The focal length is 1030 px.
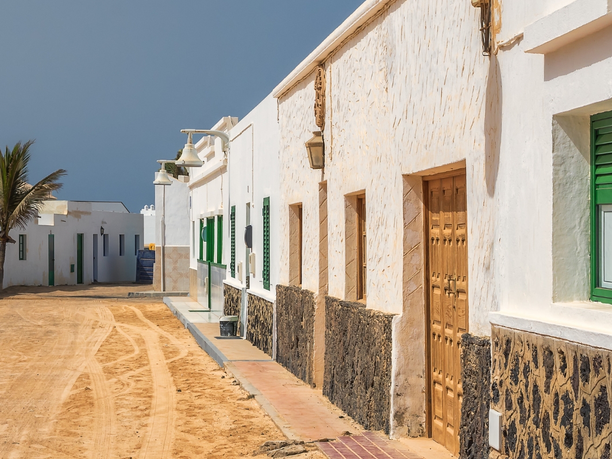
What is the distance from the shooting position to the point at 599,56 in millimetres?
5126

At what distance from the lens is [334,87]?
12.0 m

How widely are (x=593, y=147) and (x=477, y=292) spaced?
1.82 meters

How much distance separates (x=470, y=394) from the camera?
6.93 m

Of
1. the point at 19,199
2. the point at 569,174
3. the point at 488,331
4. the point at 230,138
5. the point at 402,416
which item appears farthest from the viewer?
the point at 19,199

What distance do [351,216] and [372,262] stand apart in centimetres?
149

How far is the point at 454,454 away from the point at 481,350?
6.14 ft

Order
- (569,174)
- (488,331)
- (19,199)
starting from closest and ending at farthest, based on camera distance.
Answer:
(569,174), (488,331), (19,199)

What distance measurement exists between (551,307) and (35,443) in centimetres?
567

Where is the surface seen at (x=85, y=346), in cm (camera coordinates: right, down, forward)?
(-408, 216, 1873)

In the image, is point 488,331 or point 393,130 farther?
point 393,130

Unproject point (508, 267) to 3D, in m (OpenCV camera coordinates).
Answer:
(1.21, 0.23, 6.33)

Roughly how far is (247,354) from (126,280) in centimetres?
3371

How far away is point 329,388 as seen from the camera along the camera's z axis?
1158cm

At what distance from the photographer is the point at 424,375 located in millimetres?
9055

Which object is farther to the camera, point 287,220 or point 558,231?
point 287,220

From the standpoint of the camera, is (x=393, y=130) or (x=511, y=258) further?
(x=393, y=130)

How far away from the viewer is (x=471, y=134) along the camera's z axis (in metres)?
7.29

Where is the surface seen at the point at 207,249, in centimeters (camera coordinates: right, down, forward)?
(-261, 52, 2717)

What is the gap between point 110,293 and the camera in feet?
121

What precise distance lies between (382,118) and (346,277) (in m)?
2.30

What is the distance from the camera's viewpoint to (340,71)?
1166 cm

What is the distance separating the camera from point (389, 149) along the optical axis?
949 cm
